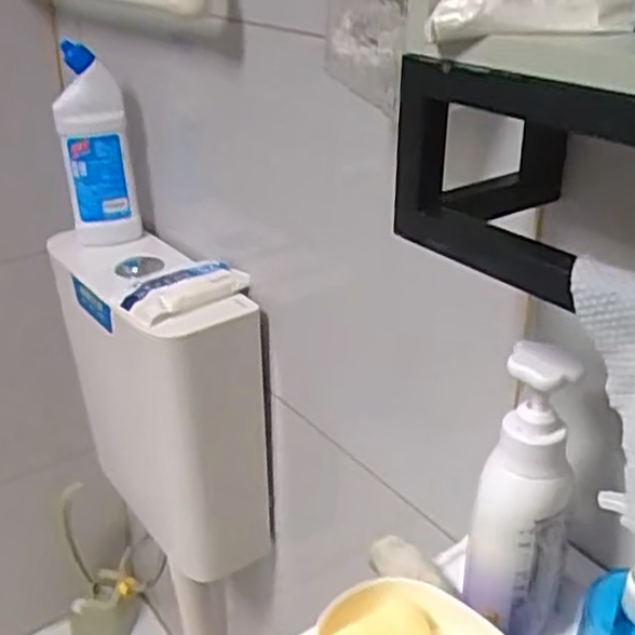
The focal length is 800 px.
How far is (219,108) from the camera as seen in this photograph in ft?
2.927

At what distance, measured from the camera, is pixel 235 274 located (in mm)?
898

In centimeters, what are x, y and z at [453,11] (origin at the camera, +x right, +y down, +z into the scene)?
(6.4, -14.5, 37.9)

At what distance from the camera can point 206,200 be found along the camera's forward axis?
3.356 feet

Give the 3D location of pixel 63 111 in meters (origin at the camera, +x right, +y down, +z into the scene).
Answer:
(-0.301, -0.243, 0.934)

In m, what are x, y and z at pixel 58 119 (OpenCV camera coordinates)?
(-0.308, -0.236, 0.941)

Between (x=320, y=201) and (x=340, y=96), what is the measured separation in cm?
20.8

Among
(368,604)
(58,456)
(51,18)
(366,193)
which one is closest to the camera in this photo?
(368,604)

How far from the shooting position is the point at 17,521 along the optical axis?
146.9 centimetres

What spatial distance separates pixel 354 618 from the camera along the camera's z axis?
534mm

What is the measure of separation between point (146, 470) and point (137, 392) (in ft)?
0.384

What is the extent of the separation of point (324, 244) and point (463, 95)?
0.559m

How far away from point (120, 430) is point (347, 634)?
58.6 cm

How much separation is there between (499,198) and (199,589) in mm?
943

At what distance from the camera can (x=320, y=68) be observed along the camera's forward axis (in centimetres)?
68.5

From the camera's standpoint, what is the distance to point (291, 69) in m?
0.726

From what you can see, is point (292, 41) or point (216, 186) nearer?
point (292, 41)

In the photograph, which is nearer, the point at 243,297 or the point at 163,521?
the point at 243,297

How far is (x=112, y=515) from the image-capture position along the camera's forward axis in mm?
1551

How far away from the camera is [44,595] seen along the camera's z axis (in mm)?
1479

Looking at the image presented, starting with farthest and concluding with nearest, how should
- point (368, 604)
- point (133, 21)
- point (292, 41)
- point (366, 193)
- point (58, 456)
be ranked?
point (58, 456) > point (133, 21) > point (366, 193) > point (292, 41) > point (368, 604)

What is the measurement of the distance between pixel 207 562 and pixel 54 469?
559mm

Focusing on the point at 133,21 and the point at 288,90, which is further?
the point at 133,21
